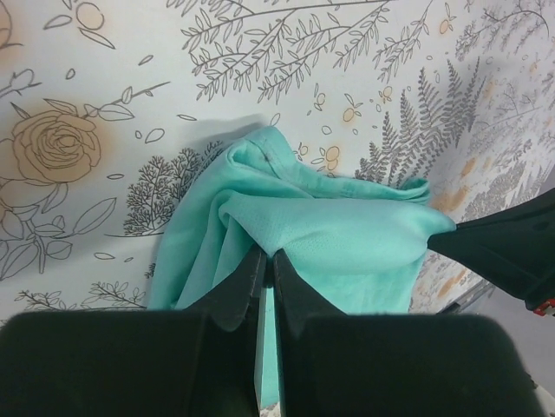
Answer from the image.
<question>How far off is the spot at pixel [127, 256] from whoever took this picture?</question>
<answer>0.15 m.</answer>
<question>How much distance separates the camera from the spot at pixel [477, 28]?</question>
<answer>0.23 m.</answer>
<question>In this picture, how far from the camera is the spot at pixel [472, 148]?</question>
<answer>0.32 m.</answer>
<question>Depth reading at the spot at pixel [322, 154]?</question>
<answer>0.20 m.</answer>
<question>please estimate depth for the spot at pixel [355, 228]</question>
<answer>0.19 m.</answer>
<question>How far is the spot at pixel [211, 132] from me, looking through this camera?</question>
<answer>0.15 m.</answer>
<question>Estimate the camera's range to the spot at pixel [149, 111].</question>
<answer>0.13 m.</answer>
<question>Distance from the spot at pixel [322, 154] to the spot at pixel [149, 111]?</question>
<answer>0.10 m.</answer>
